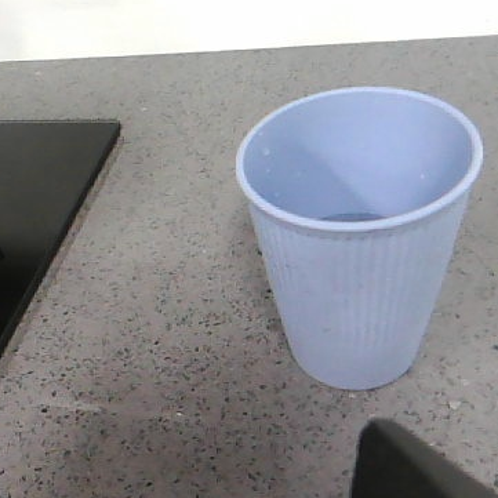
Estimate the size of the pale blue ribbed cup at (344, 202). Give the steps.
Real size ≈ 11.4 cm
Edges: (294, 355), (383, 88)
Size in pixels = √((383 − 294)² + (355 − 88)²) = 281 px
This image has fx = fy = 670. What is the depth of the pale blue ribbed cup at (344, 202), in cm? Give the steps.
Distance from the camera = focal length × real size / size in pixels = 670 × 11.4 / 281 = 27.2 cm
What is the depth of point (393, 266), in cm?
22.1
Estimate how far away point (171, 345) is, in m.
0.333
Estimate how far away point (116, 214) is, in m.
0.416
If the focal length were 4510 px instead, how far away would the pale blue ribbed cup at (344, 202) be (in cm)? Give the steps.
Distance from the camera = focal length × real size / size in pixels = 4510 × 11.4 / 281 = 183.0 cm
